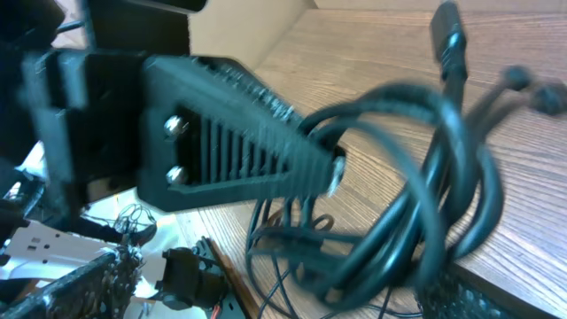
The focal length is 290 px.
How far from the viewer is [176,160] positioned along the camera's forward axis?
0.117 m

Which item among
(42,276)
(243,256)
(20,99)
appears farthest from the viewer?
(243,256)

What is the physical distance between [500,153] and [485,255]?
0.155 meters

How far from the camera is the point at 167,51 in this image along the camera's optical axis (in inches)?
5.64

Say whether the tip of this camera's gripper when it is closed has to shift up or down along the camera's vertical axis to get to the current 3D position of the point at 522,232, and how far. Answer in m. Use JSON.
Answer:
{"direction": "down", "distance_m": 0.059}

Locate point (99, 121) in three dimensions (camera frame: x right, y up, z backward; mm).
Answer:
(-67, 13, -105)

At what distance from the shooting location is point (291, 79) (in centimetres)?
85.4

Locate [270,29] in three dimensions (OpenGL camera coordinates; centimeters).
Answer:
(-3.6, 44.8, -100.2)

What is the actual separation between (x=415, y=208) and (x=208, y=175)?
0.278 ft

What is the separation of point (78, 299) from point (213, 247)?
629mm

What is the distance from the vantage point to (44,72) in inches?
3.75

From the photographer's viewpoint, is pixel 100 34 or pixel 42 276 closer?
pixel 100 34

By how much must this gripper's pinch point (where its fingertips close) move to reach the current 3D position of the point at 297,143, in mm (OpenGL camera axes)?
(6, 40, -6)

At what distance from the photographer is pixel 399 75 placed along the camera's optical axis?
61.6 cm

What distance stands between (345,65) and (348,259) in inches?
28.90

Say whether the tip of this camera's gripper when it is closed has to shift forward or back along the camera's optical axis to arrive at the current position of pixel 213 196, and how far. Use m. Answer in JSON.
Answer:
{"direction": "forward", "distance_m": 0.024}

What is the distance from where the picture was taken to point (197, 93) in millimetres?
106

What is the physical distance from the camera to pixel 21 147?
181mm

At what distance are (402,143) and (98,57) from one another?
0.512 metres

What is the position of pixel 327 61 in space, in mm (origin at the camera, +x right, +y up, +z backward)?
(128, 266, -793)

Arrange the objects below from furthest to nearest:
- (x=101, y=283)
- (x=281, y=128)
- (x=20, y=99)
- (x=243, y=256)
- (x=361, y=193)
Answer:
(x=243, y=256)
(x=361, y=193)
(x=20, y=99)
(x=281, y=128)
(x=101, y=283)

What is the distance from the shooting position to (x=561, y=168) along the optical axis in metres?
0.371

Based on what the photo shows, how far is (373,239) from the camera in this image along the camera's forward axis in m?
0.066

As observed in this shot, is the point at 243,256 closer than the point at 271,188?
No

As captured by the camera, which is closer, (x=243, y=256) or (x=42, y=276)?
(x=42, y=276)

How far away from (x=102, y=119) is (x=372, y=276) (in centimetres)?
10.4

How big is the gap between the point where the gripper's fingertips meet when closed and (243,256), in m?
0.540
